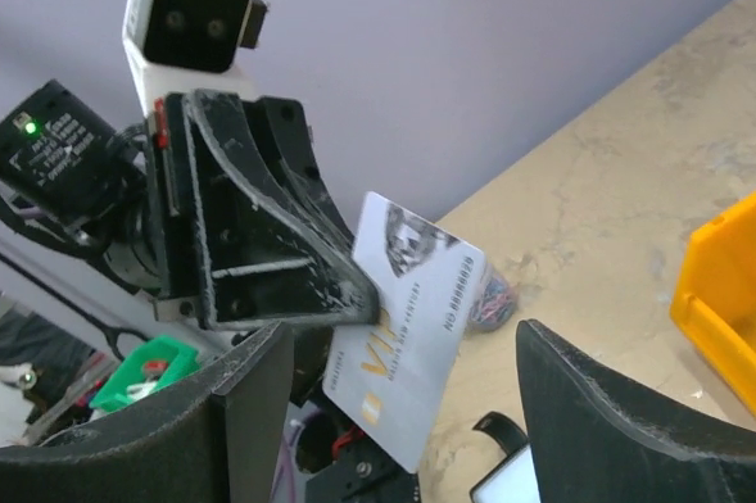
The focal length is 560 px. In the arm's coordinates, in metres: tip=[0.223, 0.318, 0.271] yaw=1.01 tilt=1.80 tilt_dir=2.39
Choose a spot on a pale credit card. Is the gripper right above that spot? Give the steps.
Pale credit card: pixel (393, 356)
Going straight down, the gripper lands: below the picture
Offset right in the picture ~ -0.027 m
Offset up in the picture ~ 0.029 m
Picture right, in the arm's axes = (cos(yaw), sin(yaw)) = (cos(1.01), sin(1.01)) = (0.532, 0.847)
Picture up, in the arm's axes = (-sin(yaw), cos(yaw)) = (-0.847, 0.532)
Move = offset right * picture right + offset up * picture up = -0.027 * (0.532, 0.847) + 0.029 * (-0.847, 0.532) = (-0.039, -0.007) m
Goal = tip + move = (0.223, 0.318) + (-0.039, -0.007) = (0.184, 0.311) m
Length of the move = sqrt((-0.039)**2 + (-0.007)**2) = 0.040 m
Lined up (within 0.02 m)? 0.040 >= 0.02, so no
